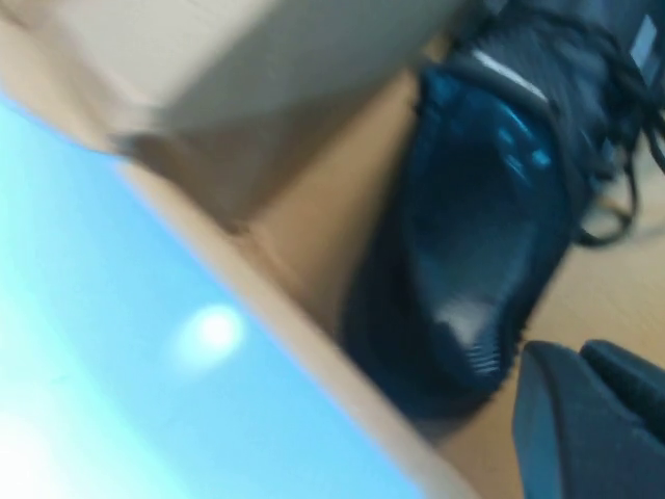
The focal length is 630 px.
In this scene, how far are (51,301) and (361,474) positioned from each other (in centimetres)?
20.3

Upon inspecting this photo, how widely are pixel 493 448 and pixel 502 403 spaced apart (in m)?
0.022

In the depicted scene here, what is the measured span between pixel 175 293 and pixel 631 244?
0.804 feet

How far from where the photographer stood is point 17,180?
1.281ft

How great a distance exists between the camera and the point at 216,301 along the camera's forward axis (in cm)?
35.4

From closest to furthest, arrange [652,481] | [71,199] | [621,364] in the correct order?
1. [652,481]
2. [621,364]
3. [71,199]

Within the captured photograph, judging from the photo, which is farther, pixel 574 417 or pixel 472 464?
pixel 472 464

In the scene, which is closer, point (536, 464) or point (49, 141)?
point (536, 464)

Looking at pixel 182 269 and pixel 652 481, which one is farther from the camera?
pixel 182 269

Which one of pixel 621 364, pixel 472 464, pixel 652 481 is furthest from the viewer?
pixel 472 464

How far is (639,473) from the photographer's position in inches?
2.87

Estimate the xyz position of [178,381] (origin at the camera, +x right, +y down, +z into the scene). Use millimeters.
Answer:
(-83, 65, 348)

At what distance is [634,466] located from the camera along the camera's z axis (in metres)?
0.075

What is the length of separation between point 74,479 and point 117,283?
10.9 centimetres

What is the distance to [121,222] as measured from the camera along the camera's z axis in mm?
374

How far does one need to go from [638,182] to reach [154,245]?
0.873ft

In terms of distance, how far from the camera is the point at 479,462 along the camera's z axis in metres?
0.307

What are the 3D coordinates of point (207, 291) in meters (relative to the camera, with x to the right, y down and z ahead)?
(-0.069, 0.016, 0.357)

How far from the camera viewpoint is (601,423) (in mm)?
84

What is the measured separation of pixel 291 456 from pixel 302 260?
0.341 feet

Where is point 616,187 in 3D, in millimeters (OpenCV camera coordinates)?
(149, -39, 330)

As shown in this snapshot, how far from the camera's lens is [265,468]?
33.1 centimetres

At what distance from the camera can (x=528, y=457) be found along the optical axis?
107 mm
